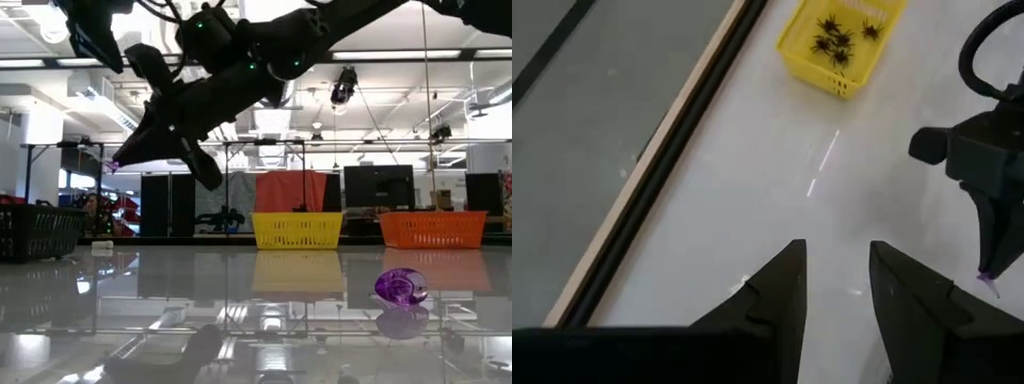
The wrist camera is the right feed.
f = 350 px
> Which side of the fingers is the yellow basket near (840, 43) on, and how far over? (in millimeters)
31 mm to the right, more or less.
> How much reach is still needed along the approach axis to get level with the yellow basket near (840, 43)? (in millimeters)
Estimated 401 mm.
